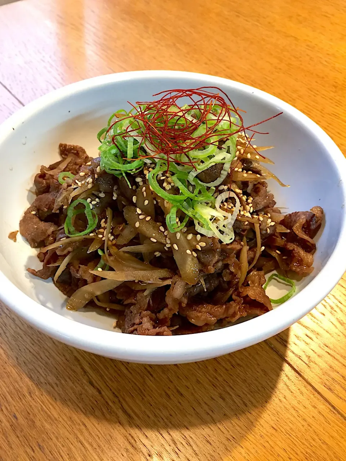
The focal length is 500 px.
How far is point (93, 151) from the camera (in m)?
0.28
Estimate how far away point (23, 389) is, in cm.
21.0
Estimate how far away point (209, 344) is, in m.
0.18
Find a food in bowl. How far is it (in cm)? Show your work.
Pixel: (169, 219)
Edges: (24, 214), (319, 225)
Span in the image = √((319 − 24)² + (225 − 214)²) = 295 px
Actual span ≈ 13.0 cm
Depth = focal length × actual span / span in the image = 500 × 13.0 / 295 = 22.0 cm
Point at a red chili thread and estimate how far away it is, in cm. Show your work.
Pixel: (183, 124)
Edges: (106, 132), (280, 113)
Span in the image = √((280 − 106)² + (132 − 113)²) = 175 px
Actual span ≈ 8.0 cm
Depth = focal length × actual span / span in the image = 500 × 8.0 / 175 = 22.9 cm
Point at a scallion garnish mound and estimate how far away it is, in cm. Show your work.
Pixel: (180, 153)
Edges: (136, 103), (235, 215)
Span in the image = √((235 − 136)² + (215 − 103)²) = 149 px
Actual span ≈ 6.6 cm
Depth = focal length × actual span / span in the image = 500 × 6.6 / 149 = 22.1 cm
